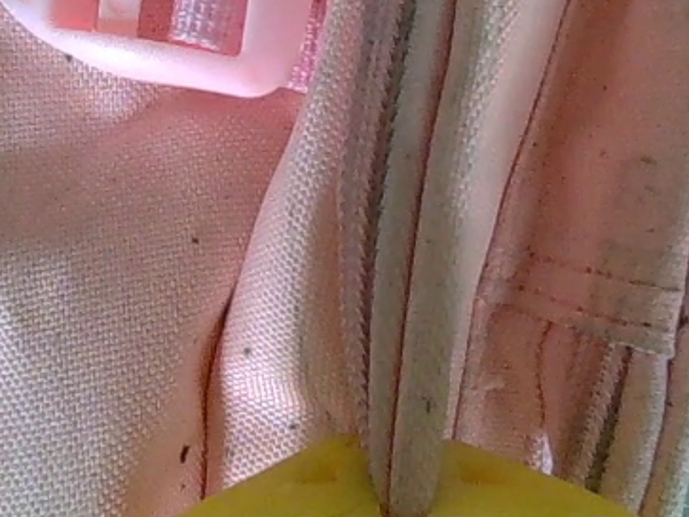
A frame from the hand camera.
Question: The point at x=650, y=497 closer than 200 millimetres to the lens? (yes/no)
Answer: Yes

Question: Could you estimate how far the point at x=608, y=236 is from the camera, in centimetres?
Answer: 10.2 centimetres

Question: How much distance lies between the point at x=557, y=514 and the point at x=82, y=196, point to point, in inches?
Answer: 2.9 inches

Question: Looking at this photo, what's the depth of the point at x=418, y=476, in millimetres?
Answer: 78 millimetres

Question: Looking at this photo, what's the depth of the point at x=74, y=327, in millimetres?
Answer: 106 millimetres

